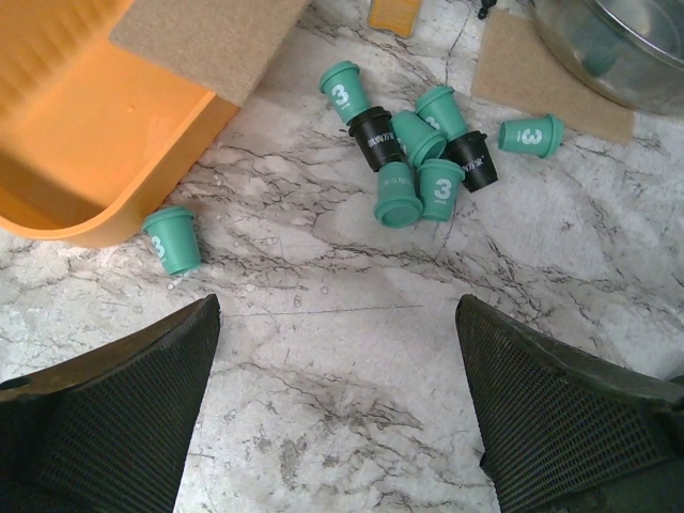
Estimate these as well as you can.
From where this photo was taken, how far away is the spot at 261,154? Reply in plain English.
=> It's about 0.337 m away.
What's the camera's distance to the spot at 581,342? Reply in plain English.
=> Its depth is about 0.324 m.
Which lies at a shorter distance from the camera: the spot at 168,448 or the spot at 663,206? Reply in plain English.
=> The spot at 168,448 is closest.
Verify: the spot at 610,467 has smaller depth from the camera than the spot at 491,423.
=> yes
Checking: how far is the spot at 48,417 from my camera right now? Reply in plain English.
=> Looks like 0.062 m.
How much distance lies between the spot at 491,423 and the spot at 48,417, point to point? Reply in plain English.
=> ~0.102 m
